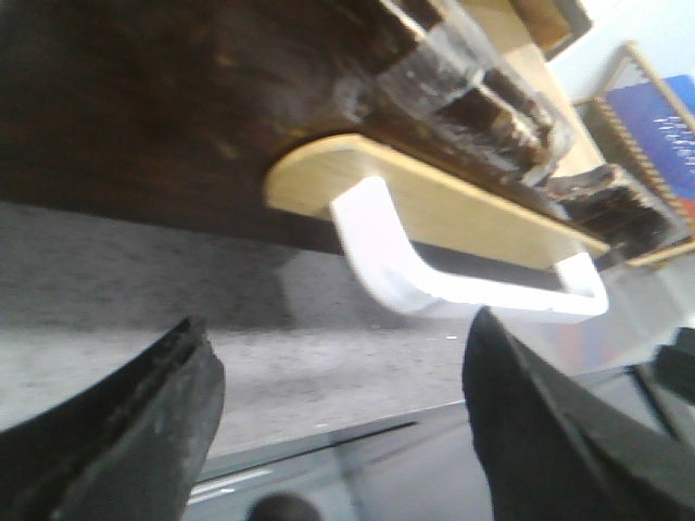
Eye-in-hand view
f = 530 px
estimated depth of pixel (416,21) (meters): 0.089
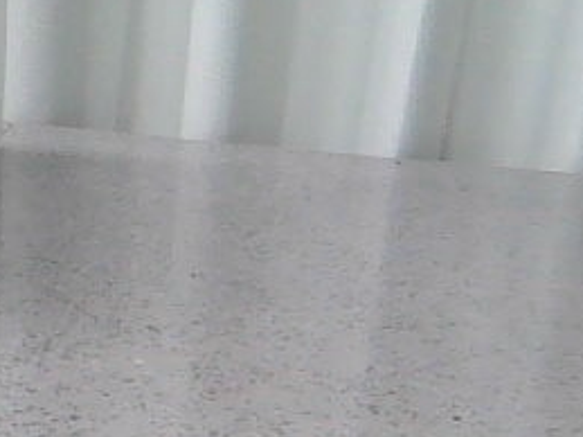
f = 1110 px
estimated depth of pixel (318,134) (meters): 0.793
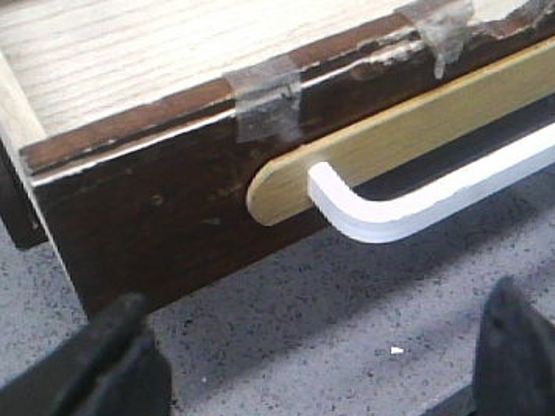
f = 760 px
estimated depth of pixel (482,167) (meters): 0.230
